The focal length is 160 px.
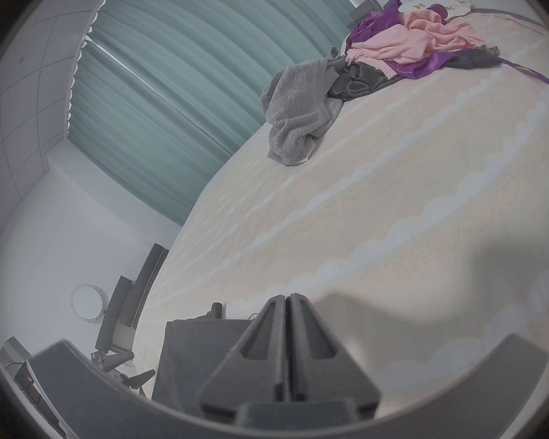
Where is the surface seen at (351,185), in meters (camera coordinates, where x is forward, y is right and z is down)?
(0.142, 0.072, -0.032)

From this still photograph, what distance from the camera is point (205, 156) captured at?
1.58m

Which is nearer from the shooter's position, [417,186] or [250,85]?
[417,186]

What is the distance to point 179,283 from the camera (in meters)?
0.39

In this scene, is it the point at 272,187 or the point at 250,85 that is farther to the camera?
the point at 250,85

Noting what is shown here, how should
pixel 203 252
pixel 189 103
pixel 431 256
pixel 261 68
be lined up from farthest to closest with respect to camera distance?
pixel 189 103 > pixel 261 68 > pixel 203 252 > pixel 431 256

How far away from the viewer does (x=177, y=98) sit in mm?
1134

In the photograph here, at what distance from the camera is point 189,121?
4.284ft

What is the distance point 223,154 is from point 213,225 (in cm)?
137.6

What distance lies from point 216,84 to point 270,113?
1343 millimetres

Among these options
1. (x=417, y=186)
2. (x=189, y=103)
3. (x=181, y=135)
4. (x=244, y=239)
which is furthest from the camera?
(x=181, y=135)

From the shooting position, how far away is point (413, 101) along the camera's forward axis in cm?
12.5

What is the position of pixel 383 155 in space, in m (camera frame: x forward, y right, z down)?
(0.128, 0.103, -0.060)

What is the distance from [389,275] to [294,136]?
0.20 metres

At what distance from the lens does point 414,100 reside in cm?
12.4

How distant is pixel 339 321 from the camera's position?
0.287ft

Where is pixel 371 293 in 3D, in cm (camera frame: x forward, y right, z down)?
(8.3, 5.7, 4.5)

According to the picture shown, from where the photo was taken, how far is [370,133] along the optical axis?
15.8 cm

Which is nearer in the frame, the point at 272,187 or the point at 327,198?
the point at 327,198

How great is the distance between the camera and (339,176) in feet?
0.53

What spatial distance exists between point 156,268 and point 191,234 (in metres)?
1.96

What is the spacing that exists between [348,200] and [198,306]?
0.27 meters
